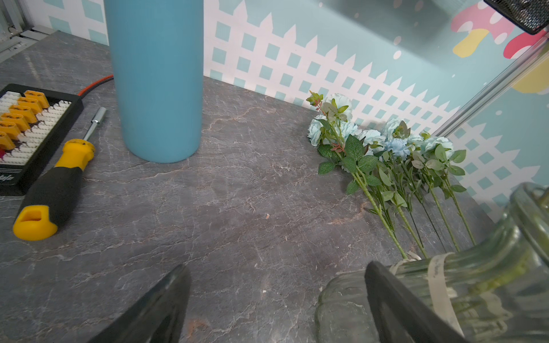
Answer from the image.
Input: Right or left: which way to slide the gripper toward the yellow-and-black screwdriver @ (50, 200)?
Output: left
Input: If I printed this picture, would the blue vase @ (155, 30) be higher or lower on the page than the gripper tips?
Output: Higher.
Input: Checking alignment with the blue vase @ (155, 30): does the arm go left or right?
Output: left
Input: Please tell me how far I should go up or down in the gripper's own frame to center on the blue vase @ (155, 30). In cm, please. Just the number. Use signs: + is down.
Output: -11.1
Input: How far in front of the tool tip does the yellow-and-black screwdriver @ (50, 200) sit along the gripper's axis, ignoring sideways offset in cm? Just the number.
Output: 7.9
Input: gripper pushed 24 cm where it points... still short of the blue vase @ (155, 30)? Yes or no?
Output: No.
